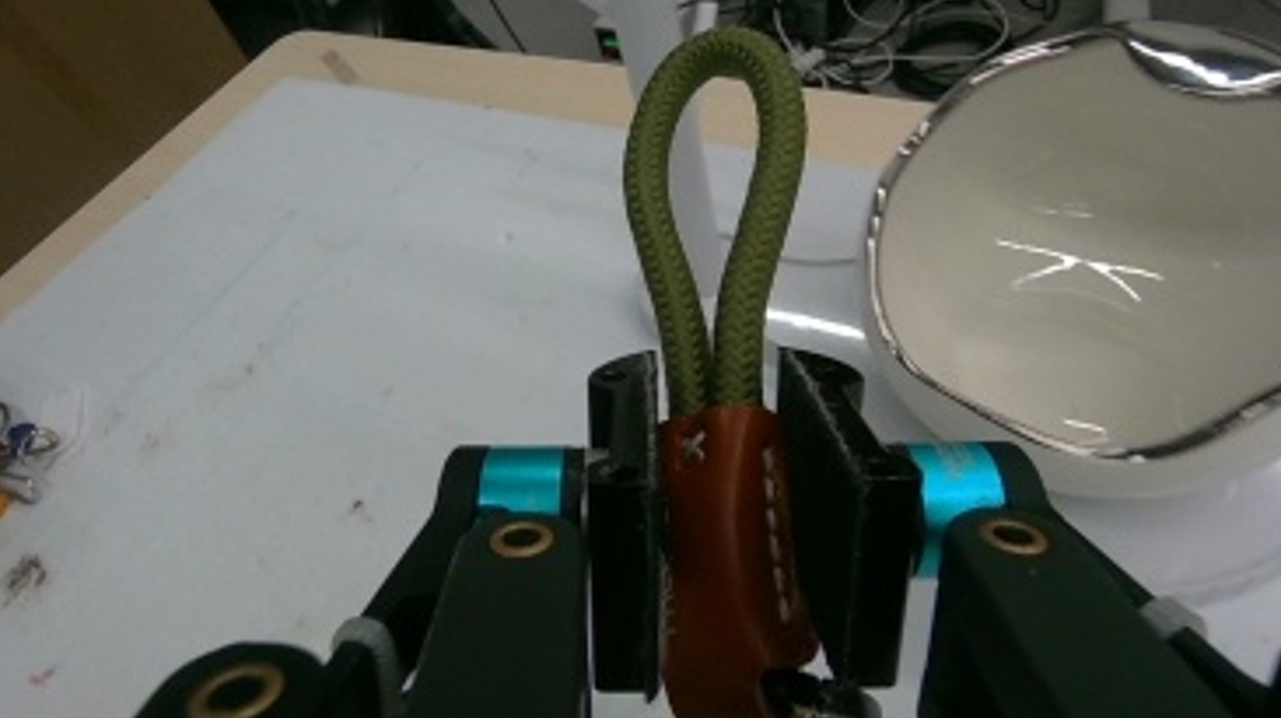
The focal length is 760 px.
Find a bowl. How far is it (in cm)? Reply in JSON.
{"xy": [1121, 274], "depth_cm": 25.5}
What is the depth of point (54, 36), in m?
1.477
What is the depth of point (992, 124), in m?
0.236
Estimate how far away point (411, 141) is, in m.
0.461
